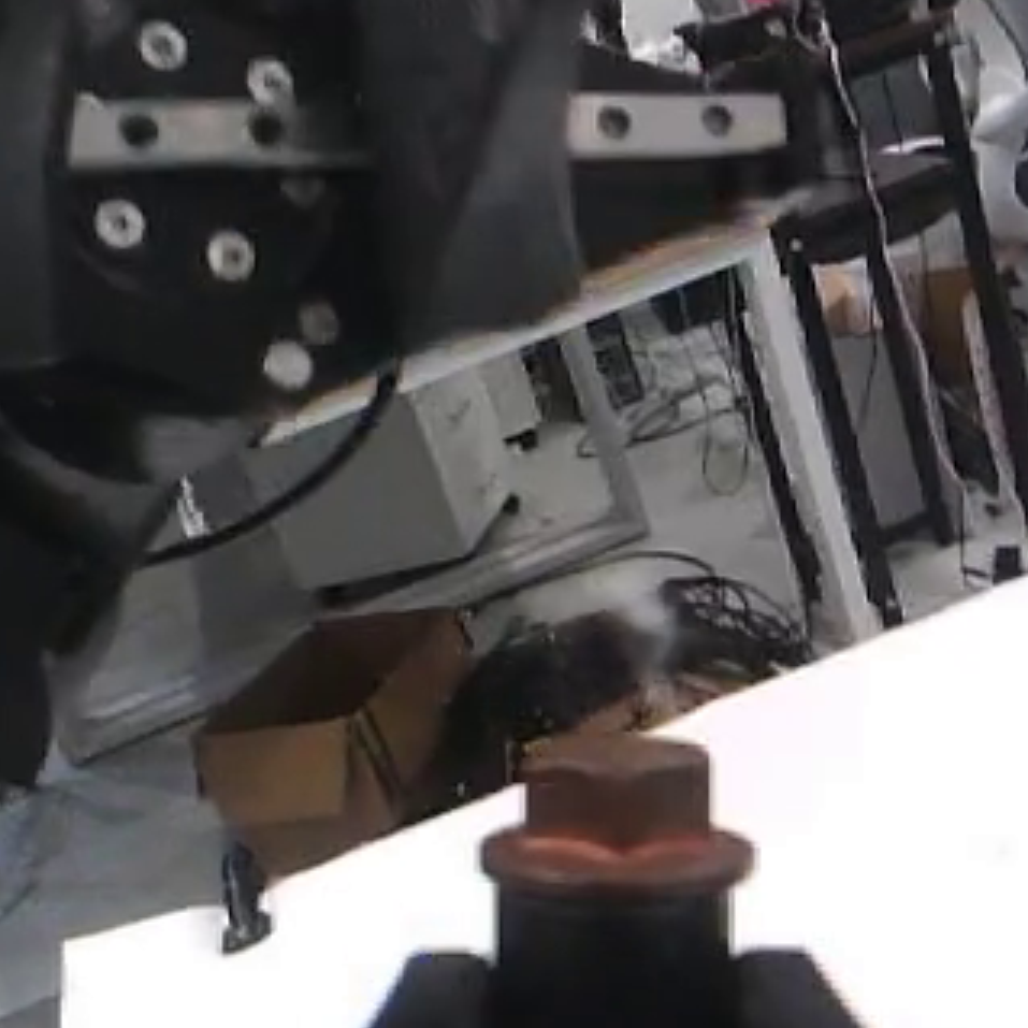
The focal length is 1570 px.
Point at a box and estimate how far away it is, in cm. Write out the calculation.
Pixel: (317, 755)
Edges: (236, 829), (466, 632)
Apparent size = √((466 - 236)² + (829 - 632)²) = 303 px
Real size ≈ 40.9 cm
Depth = focal length × real size / apparent size = 1570 × 40.9 / 303 = 211.9 cm
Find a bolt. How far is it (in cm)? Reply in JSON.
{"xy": [165, 46], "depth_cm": 18.1}
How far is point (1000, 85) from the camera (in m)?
2.284
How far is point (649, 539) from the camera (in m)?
2.843
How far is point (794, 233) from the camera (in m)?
1.914
